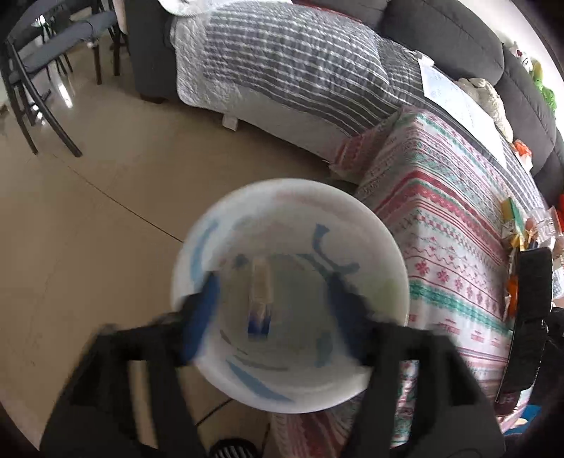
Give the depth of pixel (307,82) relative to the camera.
Its depth is about 38.7 cm.
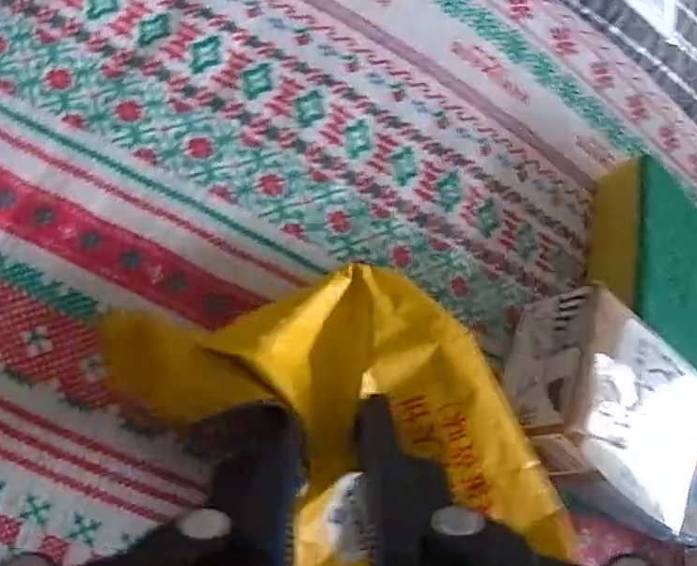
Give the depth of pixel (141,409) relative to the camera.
Its depth is about 12.1 cm.
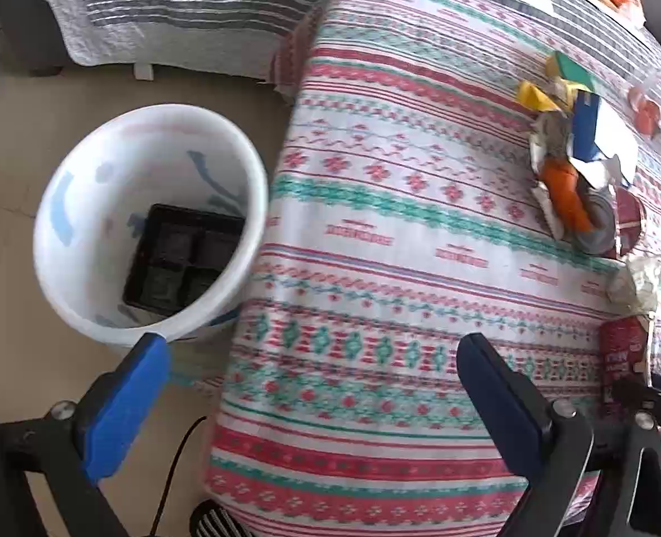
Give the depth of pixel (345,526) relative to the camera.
Its depth is about 15.3 cm.
